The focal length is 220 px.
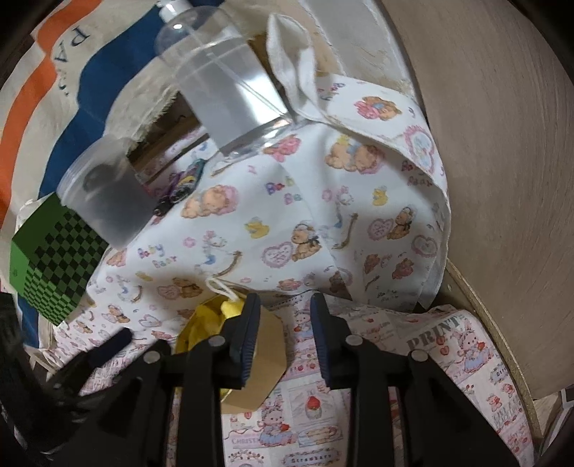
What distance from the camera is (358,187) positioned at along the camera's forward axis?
0.161 m

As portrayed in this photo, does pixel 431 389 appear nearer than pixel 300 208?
Yes

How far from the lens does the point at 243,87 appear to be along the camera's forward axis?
145mm

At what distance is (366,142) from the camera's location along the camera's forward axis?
0.137m

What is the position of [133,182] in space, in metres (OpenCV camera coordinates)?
(-0.157, -0.062, 0.183)

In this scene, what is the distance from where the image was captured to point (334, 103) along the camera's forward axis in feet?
0.437

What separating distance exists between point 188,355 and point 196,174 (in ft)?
0.576

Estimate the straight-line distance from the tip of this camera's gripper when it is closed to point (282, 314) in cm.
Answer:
10.4

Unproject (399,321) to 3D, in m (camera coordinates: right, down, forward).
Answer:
(0.099, 0.068, 0.163)

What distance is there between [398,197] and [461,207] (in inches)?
2.36

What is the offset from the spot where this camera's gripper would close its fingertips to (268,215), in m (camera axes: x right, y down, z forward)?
(-0.014, -0.057, 0.040)

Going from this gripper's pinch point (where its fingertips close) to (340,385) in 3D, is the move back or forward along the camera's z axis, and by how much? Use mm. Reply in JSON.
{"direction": "back", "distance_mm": 64}

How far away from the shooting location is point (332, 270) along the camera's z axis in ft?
0.734

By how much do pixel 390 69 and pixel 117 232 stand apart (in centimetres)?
29.8

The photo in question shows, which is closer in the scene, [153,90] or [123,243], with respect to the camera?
[153,90]

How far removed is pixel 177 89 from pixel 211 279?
0.191 m

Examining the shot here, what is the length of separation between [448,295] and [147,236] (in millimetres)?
332

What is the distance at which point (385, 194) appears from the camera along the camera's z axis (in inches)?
6.71

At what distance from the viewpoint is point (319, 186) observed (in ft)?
0.477

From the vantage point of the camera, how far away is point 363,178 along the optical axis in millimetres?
157

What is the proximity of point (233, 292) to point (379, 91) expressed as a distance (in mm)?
213

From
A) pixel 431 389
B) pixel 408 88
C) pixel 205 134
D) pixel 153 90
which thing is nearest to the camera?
pixel 431 389

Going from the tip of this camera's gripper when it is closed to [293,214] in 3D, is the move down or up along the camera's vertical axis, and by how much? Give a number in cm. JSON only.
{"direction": "up", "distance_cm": 5.9}

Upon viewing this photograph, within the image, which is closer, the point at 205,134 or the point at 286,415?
the point at 286,415

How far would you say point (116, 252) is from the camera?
0.195m

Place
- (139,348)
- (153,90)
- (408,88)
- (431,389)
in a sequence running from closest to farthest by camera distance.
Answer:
1. (431,389)
2. (408,88)
3. (153,90)
4. (139,348)

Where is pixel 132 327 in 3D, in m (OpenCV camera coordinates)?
(-0.217, 0.121, 0.240)
